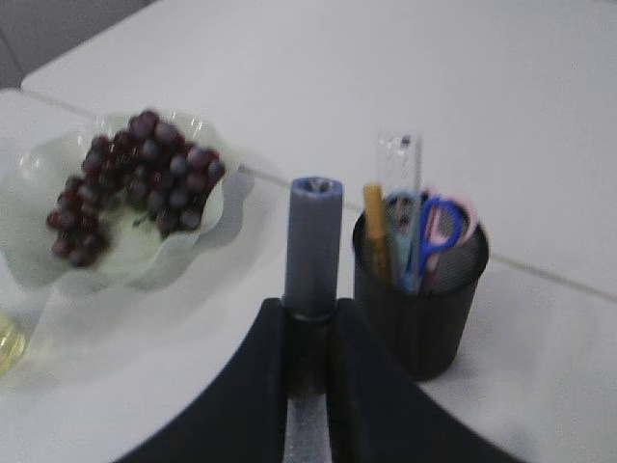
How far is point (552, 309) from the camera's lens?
0.366 m

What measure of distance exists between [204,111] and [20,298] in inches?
11.84

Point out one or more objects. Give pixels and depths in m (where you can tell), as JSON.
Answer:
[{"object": "grey glue tube", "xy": [313, 241], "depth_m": 0.102}, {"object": "black mesh pen holder", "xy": [422, 301]}, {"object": "clear ruler", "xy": [397, 163]}]

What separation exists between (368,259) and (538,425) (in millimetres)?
154

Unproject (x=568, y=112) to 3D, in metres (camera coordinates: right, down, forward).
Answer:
(0.288, -0.112, 0.532)

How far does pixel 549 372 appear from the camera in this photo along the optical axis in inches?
13.08

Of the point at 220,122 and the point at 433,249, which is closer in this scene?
the point at 433,249

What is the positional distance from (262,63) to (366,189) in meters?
0.439

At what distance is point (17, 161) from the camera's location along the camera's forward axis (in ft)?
1.844

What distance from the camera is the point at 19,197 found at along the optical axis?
0.452 metres

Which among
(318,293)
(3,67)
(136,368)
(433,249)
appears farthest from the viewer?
(3,67)

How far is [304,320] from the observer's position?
0.107 meters

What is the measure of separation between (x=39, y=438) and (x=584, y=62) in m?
0.691

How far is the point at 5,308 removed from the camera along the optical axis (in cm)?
41.2

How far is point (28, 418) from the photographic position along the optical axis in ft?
1.125

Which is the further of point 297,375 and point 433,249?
point 433,249

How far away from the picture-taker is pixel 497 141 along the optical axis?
0.511 meters

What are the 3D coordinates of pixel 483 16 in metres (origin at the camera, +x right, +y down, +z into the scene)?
(0.257, -0.291, 0.708)
